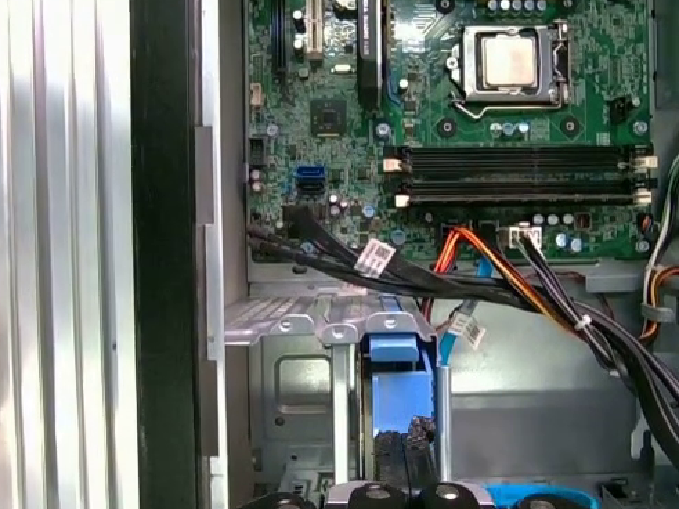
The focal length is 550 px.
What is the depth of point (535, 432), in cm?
35.0
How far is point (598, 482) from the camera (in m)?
0.349
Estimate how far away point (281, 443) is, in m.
0.342
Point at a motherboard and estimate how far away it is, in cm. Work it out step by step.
Position in the image: (447, 54)
Endpoints: (249, 81), (649, 81)
Size in pixels = 649 - 249 = 400 px
Actual size: about 24.4 cm
Depth = focal length * actual size / size in pixels = 550 * 24.4 / 400 = 33.5 cm
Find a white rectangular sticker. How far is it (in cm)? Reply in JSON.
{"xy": [376, 255], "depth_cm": 25.8}
